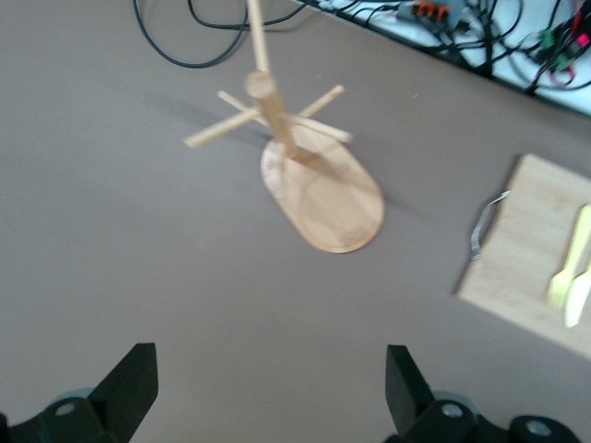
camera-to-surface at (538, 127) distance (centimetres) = 59.1
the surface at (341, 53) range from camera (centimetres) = 61.6
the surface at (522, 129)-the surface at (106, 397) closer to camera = surface at (106, 397)
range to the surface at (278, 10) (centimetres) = 62.5
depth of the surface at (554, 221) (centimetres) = 57.1
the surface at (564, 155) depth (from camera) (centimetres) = 58.7
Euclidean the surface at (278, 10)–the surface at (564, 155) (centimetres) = 49.9
